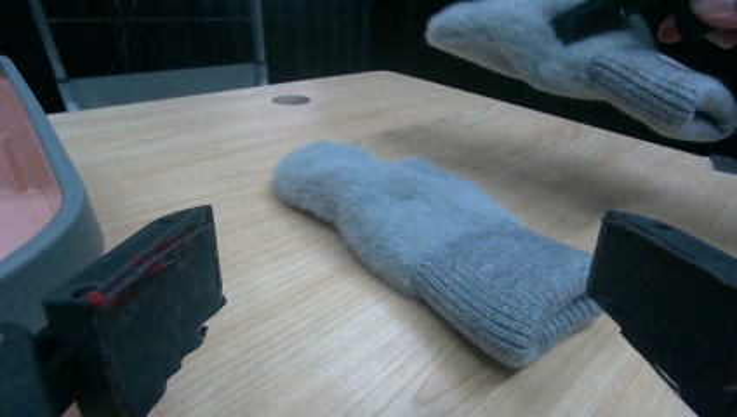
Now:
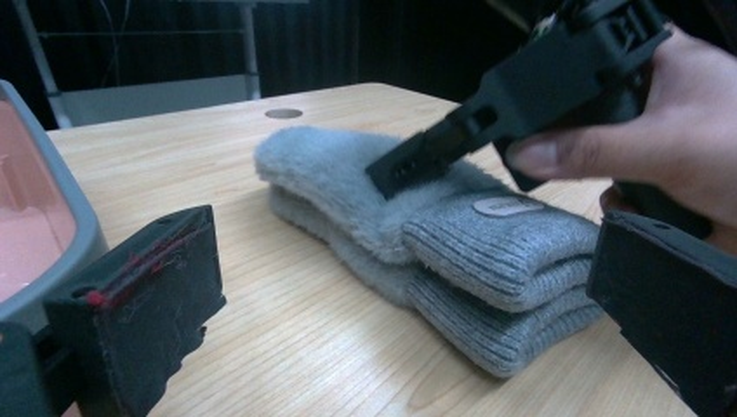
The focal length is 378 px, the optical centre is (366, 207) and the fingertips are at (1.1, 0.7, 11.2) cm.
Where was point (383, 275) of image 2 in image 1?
[389, 263]
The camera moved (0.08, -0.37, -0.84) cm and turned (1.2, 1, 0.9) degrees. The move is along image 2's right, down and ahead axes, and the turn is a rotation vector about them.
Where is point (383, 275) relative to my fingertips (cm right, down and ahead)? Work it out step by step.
In image 1: (389, 263)
Lens distortion: small
Without the rotation = (389, 263) rotated by (-1.2, -1, -0.9) degrees = (383, 271)
Shift in y = 271 - 275 = -4 px, too small to triangulate
Estimated depth ≈ 20.2 cm
Right of the camera = (x - centre x) · depth / focal length = (383 - 366) · 20.2 / 378 = 0.9 cm
Down from the camera = (y - centre y) · depth / focal length = (275 - 207) · 20.2 / 378 = 3.6 cm
Offset = (right, down, depth) - fingertips = (0.9, 3.6, 20.2) - (1.1, 0.7, 11.2) = (-0.2, 2.9, 9.0) cm
Between the fingers? no
